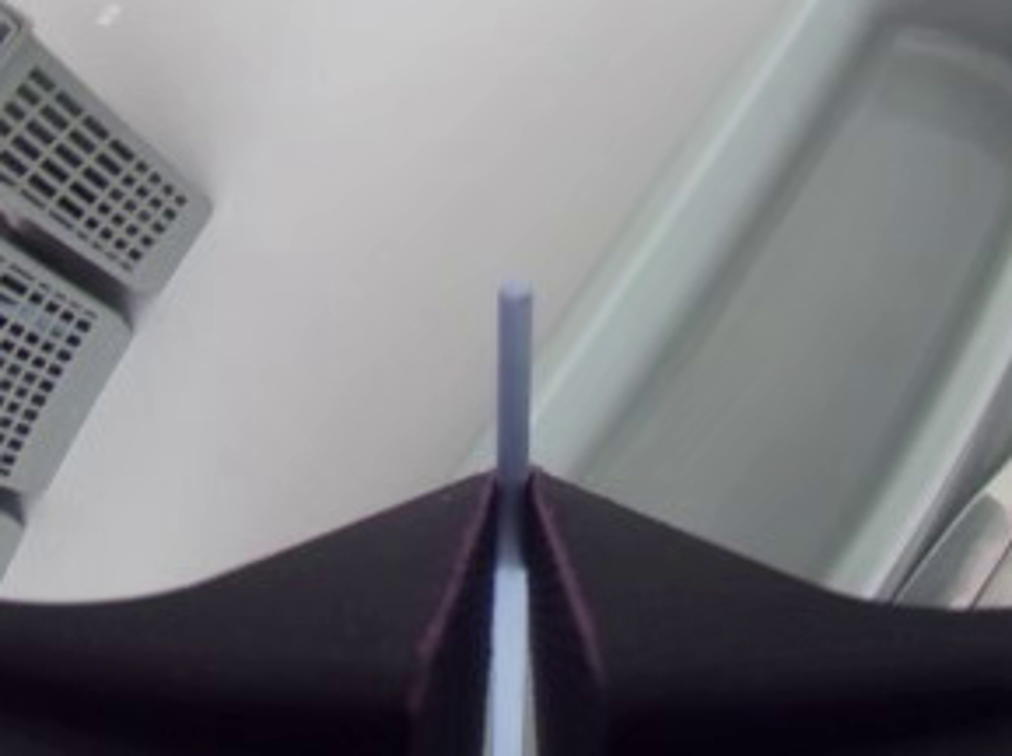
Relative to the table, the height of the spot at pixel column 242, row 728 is 17.7 centimetres.
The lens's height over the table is 21.7 centimetres.
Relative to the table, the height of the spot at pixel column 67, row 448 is 0.0 centimetres.
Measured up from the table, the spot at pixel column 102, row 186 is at 5.1 centimetres.
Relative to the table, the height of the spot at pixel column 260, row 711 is 17.7 centimetres.
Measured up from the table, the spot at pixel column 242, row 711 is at 17.8 centimetres.
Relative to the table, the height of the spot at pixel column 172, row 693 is 17.9 centimetres.
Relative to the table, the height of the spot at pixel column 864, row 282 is 0.0 centimetres.
